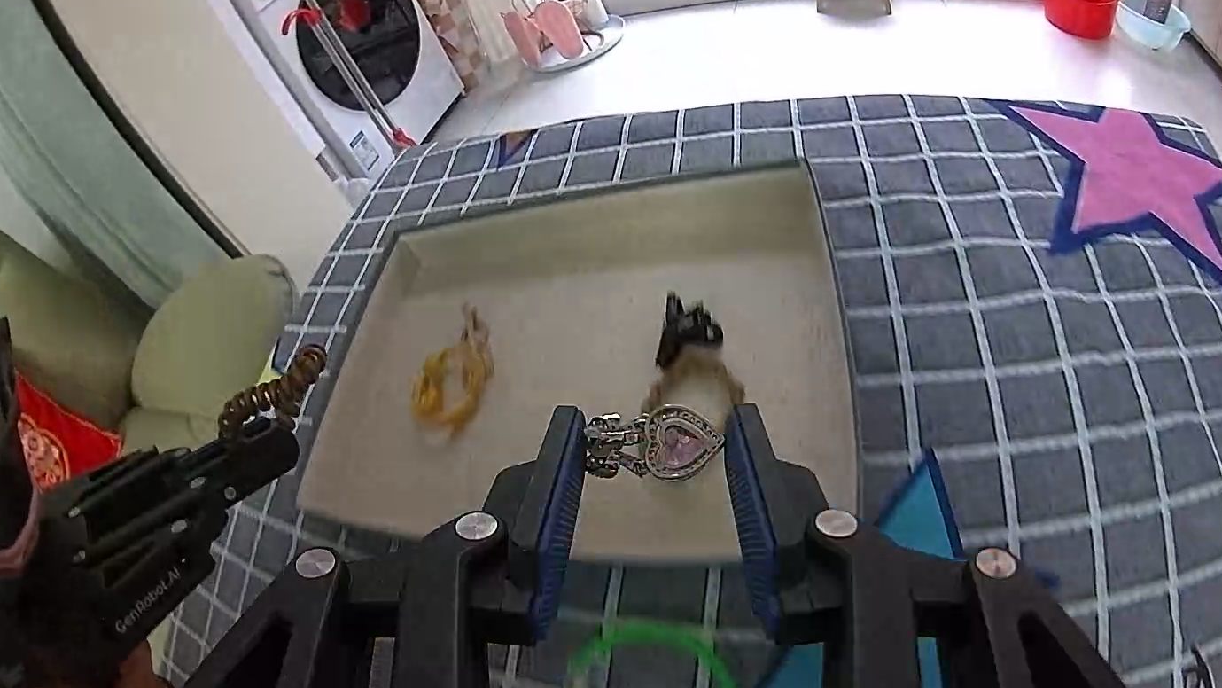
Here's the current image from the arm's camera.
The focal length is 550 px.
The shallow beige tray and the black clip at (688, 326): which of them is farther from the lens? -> the shallow beige tray
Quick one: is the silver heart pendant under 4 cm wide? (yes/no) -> yes
